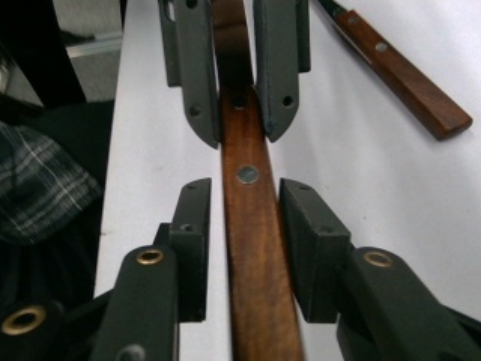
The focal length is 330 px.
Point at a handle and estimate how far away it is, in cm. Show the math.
Location: (433, 109)
Opposite edges: (388, 86), (410, 63)
Span in the image = sqrt((410 - 388)^2 + (86 - 63)^2) = 32 px
Physical span: about 1.6 cm
Distance from the camera = focal length * physical span / span in the image = 330 * 1.6 / 32 = 16.5 cm
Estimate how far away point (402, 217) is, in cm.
15.0
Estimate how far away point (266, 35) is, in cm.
8.6
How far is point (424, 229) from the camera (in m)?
0.146
